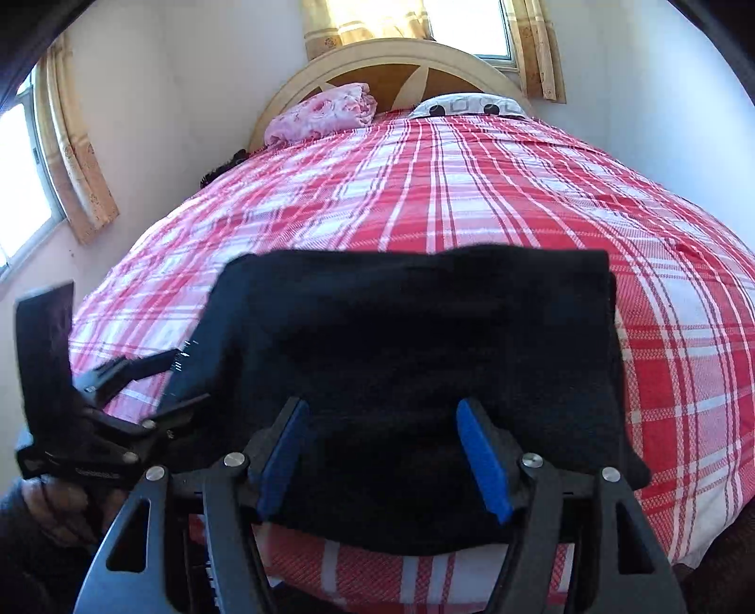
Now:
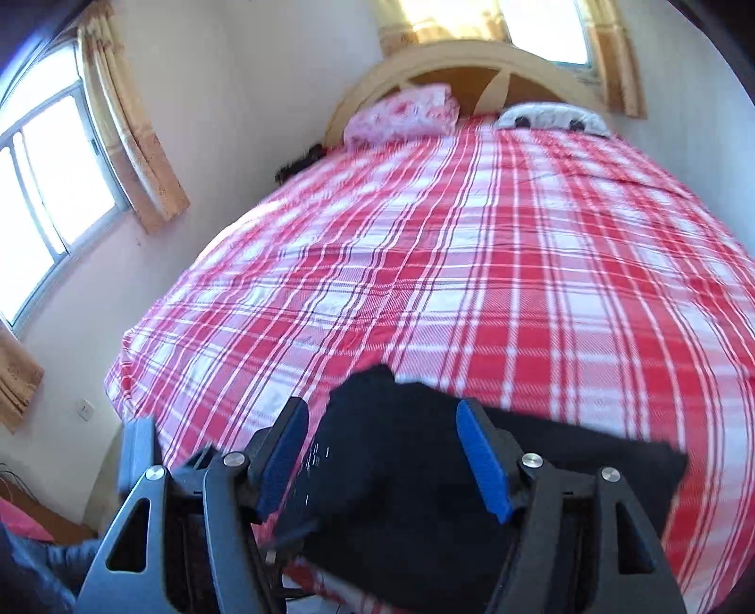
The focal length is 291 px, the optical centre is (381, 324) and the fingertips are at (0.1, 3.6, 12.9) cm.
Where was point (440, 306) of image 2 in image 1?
[323, 230]
